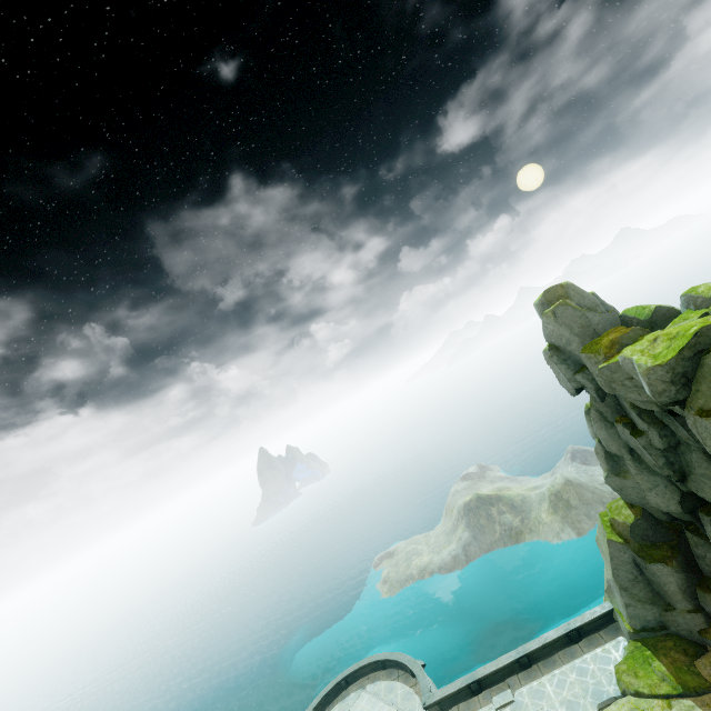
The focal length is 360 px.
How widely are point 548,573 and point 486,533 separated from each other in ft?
37.4

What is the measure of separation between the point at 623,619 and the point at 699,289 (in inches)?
802

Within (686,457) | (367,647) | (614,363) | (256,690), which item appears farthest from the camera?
(256,690)

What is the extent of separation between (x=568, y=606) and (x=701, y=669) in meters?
30.8

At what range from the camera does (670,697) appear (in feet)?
57.2

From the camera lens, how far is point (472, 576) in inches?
2151

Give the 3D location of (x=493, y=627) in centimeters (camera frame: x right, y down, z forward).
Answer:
(1867, 3667, 4800)

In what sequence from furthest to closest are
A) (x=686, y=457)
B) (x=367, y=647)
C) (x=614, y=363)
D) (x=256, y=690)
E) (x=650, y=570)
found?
(x=256, y=690) → (x=367, y=647) → (x=650, y=570) → (x=686, y=457) → (x=614, y=363)

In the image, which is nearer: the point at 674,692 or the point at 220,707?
the point at 674,692

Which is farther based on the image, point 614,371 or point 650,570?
point 650,570

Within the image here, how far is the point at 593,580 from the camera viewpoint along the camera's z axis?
144ft

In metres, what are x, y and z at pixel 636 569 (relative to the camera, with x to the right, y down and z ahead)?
(16.51, 12.59, 20.92)

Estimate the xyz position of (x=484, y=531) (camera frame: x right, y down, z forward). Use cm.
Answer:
(2108, 2868, 5791)

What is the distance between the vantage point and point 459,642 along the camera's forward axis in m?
47.0

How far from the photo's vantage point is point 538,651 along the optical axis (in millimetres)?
23453

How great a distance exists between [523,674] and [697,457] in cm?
1826

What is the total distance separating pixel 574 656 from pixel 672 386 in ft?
67.9

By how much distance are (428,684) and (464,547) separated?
36.3 meters

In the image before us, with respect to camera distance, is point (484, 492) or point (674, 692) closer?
point (674, 692)

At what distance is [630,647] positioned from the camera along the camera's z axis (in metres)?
20.6

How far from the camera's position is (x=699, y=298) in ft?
47.0

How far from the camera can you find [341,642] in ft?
194

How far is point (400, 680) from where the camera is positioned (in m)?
28.2
